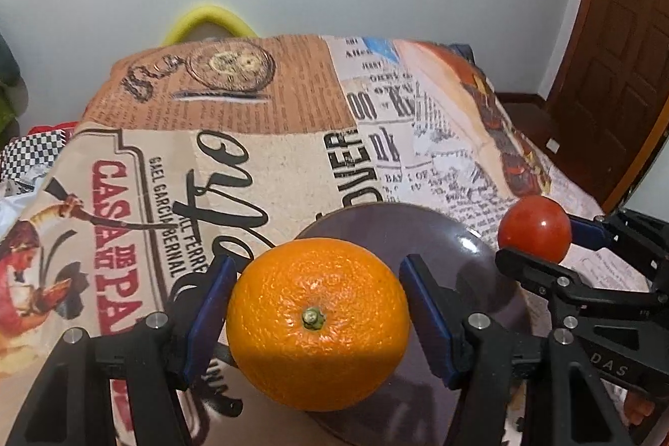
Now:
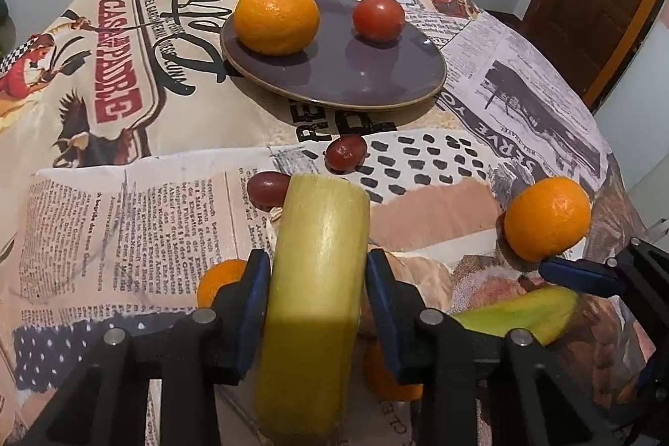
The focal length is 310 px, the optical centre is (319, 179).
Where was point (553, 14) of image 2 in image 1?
[578, 92]
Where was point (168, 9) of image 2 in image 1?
[182, 195]
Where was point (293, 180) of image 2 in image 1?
out of view
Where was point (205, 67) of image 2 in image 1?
hidden
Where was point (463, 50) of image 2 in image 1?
hidden
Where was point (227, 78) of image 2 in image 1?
hidden
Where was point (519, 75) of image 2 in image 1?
[590, 281]
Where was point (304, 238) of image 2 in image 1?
out of view
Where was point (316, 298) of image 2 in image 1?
out of view
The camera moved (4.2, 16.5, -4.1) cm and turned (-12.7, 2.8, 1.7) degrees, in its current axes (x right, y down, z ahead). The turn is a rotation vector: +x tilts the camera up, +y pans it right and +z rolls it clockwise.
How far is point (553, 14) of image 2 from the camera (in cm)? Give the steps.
Match in image 1: (578, 92)
Lens distortion: too large to triangulate
Estimated depth ≈ 135.2 cm
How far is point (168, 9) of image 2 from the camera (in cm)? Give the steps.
Match in image 1: (182, 195)
Lens distortion: too large to triangulate
Estimated depth ≈ 30.0 cm
